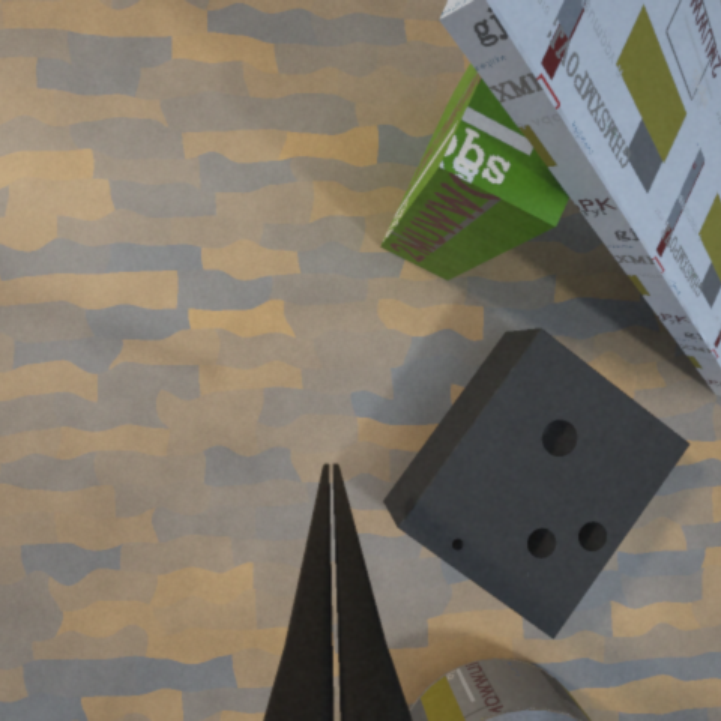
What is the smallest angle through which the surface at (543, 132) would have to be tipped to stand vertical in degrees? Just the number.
0

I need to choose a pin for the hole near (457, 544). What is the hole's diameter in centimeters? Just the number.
0.4

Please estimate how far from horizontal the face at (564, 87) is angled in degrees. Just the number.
31

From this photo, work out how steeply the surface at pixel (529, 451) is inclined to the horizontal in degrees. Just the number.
0

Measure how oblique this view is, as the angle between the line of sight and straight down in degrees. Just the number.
8

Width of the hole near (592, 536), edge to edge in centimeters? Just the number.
1.1

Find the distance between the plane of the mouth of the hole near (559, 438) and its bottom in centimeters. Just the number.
0.9

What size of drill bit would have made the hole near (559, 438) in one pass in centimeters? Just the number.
1.4

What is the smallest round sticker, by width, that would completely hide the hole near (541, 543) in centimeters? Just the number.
1.1

